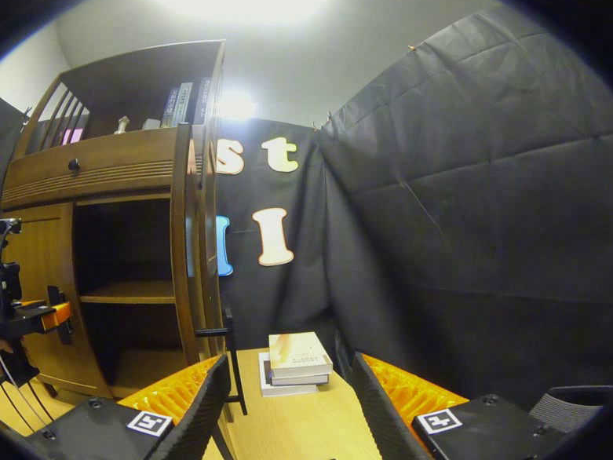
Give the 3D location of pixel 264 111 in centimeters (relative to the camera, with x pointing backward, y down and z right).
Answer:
(-149.2, -89.5, -25.9)

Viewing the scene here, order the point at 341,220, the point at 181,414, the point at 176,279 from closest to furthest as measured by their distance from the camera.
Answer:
1. the point at 181,414
2. the point at 176,279
3. the point at 341,220

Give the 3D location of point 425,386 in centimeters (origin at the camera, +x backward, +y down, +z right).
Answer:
(-8.7, 8.1, 5.8)

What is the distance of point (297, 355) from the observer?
62.0cm

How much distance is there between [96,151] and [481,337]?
96.8 cm

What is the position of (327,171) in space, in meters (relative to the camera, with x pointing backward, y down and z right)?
(-1.346, -0.364, 0.118)

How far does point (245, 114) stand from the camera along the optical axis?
56.36 inches

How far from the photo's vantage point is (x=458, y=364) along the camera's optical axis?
489 mm

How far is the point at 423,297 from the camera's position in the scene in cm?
65.9

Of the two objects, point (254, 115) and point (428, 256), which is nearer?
point (428, 256)

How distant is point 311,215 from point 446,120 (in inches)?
33.86

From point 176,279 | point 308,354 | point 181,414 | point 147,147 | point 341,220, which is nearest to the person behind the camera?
point 181,414

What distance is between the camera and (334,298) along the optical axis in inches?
43.31

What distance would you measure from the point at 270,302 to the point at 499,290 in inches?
38.11

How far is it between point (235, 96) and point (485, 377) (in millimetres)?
1929

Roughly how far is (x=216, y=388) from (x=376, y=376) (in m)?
0.09

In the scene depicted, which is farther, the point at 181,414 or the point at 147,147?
the point at 147,147

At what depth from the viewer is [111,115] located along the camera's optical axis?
68.1cm

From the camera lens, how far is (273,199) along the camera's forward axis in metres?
1.26

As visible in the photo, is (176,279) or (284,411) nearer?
(176,279)

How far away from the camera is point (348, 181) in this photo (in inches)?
43.62

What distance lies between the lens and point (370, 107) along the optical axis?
3.097ft

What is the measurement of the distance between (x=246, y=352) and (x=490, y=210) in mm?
962
